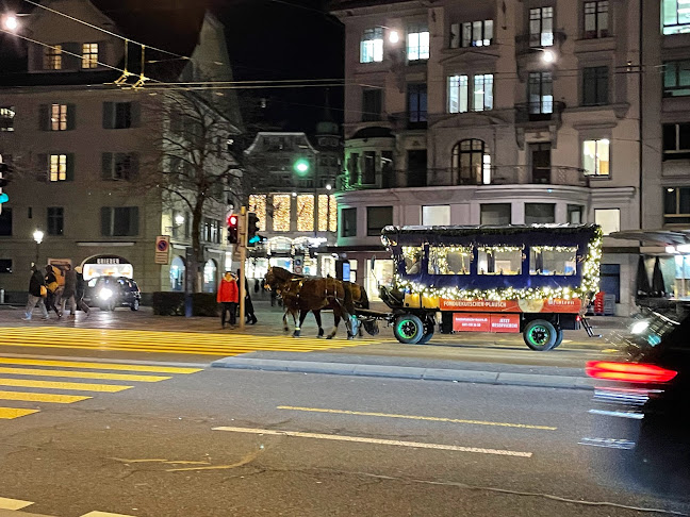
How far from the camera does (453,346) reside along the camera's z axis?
66.5 ft

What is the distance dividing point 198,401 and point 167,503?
15.2 ft

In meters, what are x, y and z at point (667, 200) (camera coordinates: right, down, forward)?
(17.14, -3.09, 40.41)

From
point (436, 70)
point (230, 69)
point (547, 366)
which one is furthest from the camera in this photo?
point (230, 69)

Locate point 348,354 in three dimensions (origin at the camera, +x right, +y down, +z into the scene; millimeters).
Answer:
(77, 2004, 15789)

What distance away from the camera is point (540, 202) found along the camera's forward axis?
135 feet

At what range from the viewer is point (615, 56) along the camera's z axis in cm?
4044

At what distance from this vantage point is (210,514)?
227 inches

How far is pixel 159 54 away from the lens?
45.1 m

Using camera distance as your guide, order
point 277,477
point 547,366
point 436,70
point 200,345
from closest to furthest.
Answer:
point 277,477, point 547,366, point 200,345, point 436,70

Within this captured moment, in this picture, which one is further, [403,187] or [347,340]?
[403,187]

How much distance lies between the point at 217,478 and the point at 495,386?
679cm

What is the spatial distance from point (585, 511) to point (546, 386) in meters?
6.54

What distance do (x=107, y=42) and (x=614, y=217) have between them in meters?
32.5

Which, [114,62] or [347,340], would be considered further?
[114,62]

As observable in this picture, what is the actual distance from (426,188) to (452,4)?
1068 cm

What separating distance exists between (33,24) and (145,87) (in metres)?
18.3

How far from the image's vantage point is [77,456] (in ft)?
24.5

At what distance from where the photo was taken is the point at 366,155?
4578cm

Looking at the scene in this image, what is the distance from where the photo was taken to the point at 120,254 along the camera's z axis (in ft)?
158

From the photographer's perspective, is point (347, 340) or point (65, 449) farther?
point (347, 340)

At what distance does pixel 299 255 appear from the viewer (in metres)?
55.1

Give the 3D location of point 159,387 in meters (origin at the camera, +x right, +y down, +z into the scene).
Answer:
(-2.89, 2.01, 11.80)
